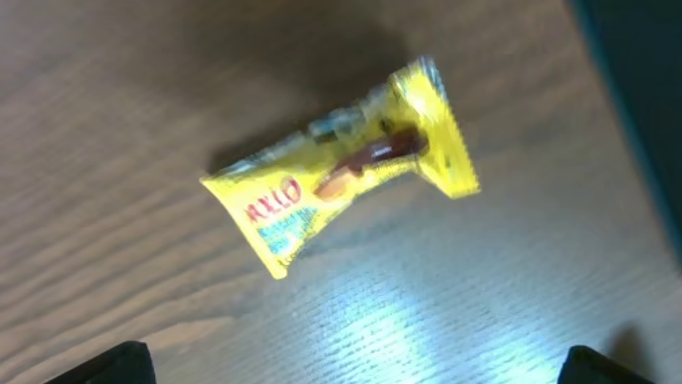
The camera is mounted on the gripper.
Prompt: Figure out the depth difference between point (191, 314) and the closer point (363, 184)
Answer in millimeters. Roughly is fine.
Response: 41

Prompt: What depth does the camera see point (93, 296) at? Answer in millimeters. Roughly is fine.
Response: 220

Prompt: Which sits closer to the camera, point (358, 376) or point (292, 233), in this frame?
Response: point (292, 233)

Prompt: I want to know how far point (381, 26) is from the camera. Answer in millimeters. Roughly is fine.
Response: 195

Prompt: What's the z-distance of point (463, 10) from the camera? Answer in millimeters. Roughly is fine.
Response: 192

